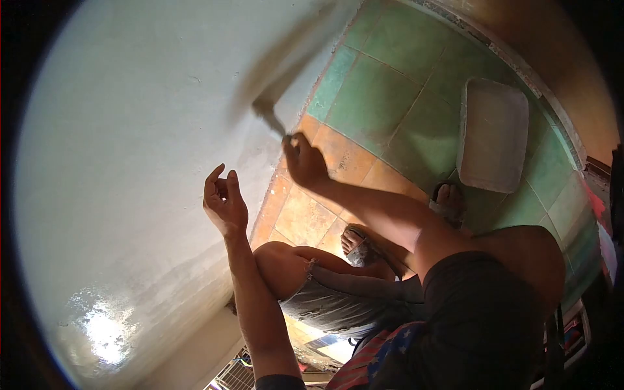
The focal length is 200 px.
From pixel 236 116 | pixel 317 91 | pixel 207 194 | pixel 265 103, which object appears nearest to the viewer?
pixel 207 194

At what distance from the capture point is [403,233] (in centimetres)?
31.8

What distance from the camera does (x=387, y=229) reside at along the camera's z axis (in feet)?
1.113

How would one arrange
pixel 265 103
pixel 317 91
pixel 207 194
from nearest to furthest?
1. pixel 207 194
2. pixel 265 103
3. pixel 317 91

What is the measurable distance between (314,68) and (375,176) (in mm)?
363

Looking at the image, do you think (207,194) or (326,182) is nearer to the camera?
(207,194)

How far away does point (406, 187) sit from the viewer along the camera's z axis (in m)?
0.551

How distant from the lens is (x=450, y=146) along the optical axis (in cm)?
44.9

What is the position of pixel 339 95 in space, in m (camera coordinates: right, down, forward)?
(0.057, -0.290, 0.531)

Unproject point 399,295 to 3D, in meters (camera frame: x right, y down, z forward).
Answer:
(0.194, 0.245, 0.418)

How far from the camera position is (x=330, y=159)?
62.8 cm

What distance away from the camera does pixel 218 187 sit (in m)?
0.365

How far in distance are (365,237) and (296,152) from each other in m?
0.387

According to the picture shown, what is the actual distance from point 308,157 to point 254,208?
0.475 m

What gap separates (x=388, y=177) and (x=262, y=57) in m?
0.458

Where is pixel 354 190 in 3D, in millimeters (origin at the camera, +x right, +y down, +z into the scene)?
(64, -9, 369)

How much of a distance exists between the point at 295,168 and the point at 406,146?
314 mm

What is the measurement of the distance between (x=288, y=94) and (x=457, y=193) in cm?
52.3

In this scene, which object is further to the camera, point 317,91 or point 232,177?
point 317,91

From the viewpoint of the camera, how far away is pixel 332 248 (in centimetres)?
75.9

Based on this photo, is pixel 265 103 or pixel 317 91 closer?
pixel 265 103

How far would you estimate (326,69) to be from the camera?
50.7 cm

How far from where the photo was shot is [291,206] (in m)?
0.771
